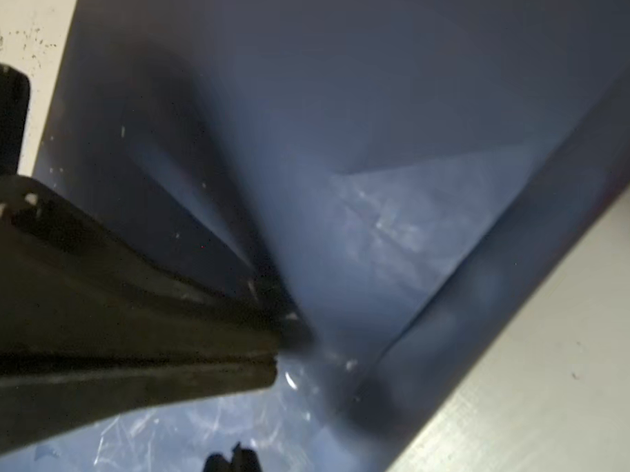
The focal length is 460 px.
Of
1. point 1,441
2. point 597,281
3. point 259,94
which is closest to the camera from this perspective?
point 1,441

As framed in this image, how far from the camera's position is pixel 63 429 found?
8.0 cm

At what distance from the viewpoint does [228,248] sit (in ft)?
0.39

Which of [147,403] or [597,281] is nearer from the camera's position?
[147,403]

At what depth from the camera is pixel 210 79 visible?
4.20 inches

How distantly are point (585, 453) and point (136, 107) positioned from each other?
170mm

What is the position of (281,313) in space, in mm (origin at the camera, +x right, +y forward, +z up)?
(-9, 117, -18)

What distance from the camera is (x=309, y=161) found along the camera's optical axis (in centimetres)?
9.9

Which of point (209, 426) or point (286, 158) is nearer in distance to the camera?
point (286, 158)

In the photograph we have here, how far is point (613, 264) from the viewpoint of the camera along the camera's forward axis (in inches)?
6.13

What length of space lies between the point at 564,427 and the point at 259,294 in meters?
0.11

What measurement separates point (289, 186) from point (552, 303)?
0.10 metres

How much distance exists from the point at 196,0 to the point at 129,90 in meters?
0.03

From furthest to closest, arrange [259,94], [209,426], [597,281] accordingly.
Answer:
[597,281] > [209,426] > [259,94]

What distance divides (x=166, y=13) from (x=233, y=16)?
0.068ft

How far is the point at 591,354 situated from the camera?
16.2 centimetres

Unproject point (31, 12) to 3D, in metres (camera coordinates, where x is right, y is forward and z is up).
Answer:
(-0.148, 0.214, 0.110)

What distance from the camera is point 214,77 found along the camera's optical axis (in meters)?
0.11

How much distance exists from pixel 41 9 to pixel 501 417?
0.863 ft

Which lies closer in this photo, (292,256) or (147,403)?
(147,403)

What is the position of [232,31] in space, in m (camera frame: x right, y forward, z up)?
(-0.019, 0.102, 0.043)

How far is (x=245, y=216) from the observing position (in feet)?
0.37

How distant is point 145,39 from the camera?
0.370ft
